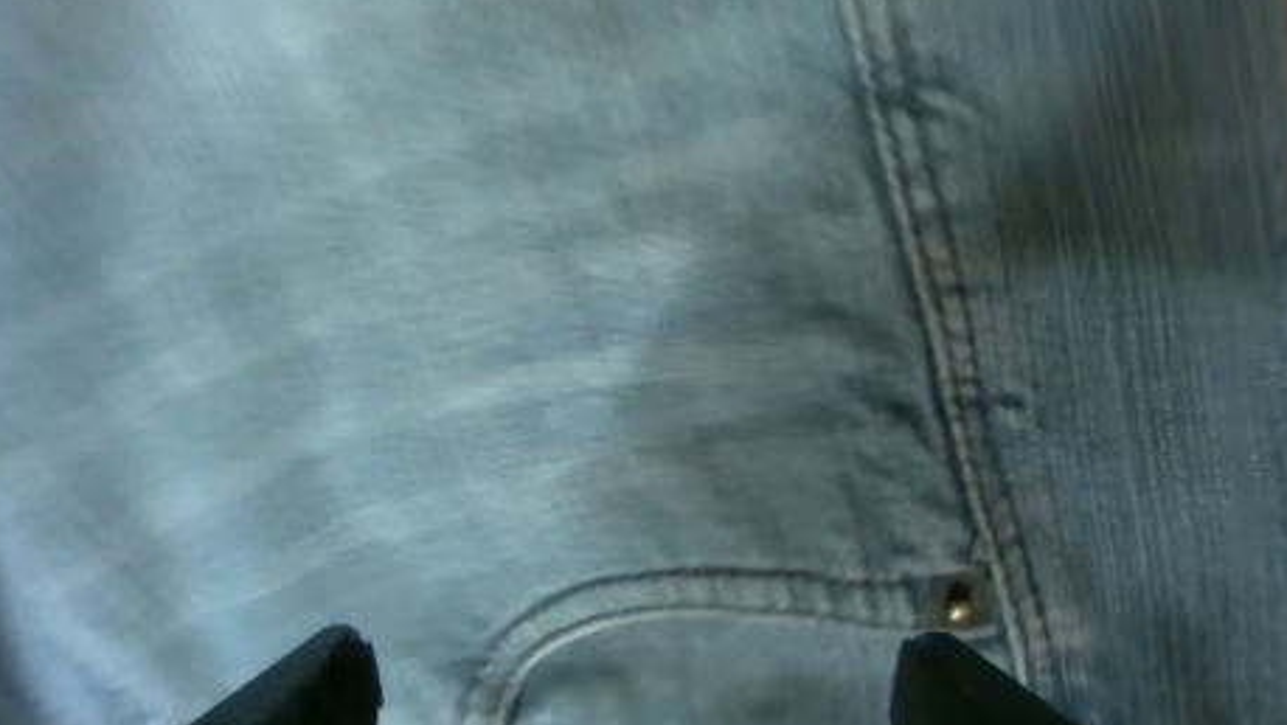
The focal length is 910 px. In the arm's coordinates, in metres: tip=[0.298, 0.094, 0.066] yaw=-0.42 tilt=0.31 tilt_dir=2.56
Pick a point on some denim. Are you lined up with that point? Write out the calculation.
Denim: pixel (580, 265)
Where the gripper would land: (750, 427)
Offset right in the picture ≈ -0.029 m
Offset up in the picture ≈ 0.025 m
Picture right, in the arm's axes = (cos(yaw), sin(yaw)) = (cos(-0.42), sin(-0.42)) = (0.913, -0.408)
Picture up, in the arm's axes = (-sin(yaw), cos(yaw)) = (0.408, 0.913)
Move = offset right * picture right + offset up * picture up = -0.029 * (0.913, -0.408) + 0.025 * (0.408, 0.913) = (-0.016, 0.035) m
Target = tip + move = (0.298, 0.094) + (-0.016, 0.035) = (0.282, 0.129) m
Length of the move = sqrt((-0.016)^2 + 0.035^2) = 0.038 m
Lined up (within 0.02 m)? 0.038 >= 0.02, so no
